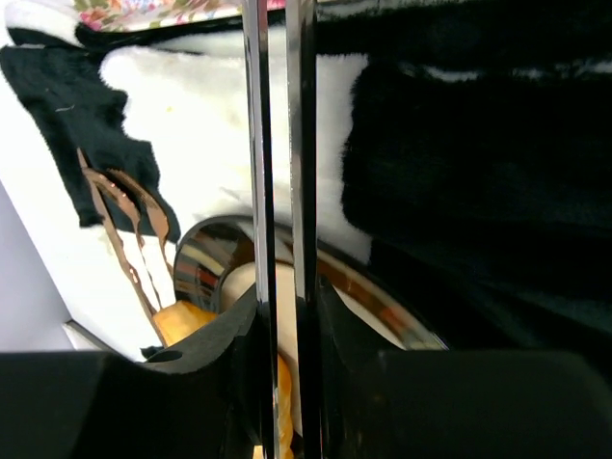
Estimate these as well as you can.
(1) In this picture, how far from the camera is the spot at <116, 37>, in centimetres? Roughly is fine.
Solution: 20 cm
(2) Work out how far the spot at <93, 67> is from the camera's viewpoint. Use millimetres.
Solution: 206 mm
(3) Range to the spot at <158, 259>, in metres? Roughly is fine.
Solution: 0.31 m
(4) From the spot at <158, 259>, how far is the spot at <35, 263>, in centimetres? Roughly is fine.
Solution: 48 cm
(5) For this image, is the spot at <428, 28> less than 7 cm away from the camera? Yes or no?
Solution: No
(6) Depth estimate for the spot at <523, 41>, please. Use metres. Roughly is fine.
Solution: 0.10 m
